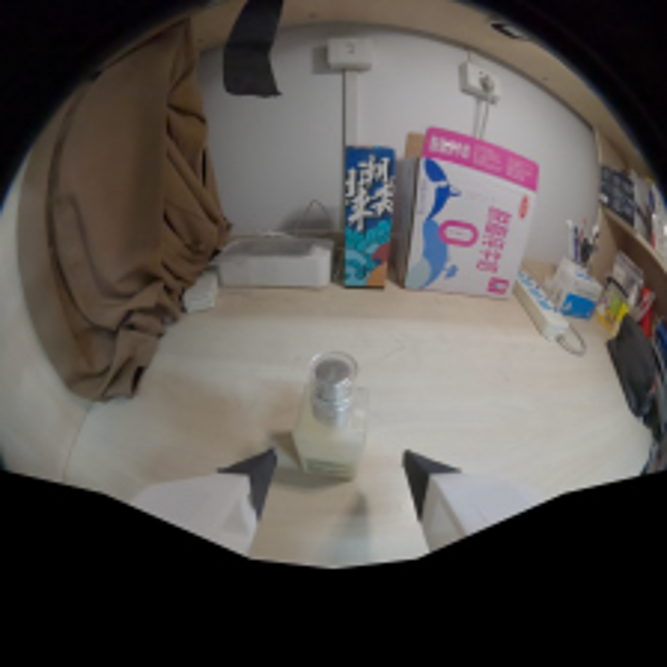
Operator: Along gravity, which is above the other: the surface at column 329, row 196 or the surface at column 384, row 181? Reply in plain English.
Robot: It's the surface at column 384, row 181.
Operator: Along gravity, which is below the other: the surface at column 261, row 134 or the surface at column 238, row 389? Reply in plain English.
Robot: It's the surface at column 238, row 389.
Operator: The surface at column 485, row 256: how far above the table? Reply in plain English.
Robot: It's 8.3cm up.
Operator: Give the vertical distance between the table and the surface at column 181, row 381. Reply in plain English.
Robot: Its height is 0.0cm.
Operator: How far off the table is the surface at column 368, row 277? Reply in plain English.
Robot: Its height is 2.6cm.
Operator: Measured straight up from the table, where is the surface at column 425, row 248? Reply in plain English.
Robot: Its height is 8.1cm.
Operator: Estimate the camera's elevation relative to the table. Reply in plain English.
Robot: It's 21.8cm up.
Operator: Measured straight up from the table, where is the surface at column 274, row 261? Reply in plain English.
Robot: Its height is 5.1cm.
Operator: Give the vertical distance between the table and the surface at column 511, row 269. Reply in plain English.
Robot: Its height is 6.8cm.
